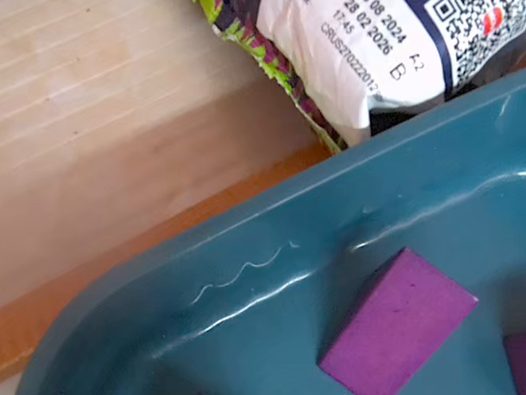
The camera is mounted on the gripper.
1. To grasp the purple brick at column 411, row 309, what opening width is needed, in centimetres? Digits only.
3.0
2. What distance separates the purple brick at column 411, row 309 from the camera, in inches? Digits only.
7.1
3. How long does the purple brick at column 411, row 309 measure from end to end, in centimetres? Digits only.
5.4
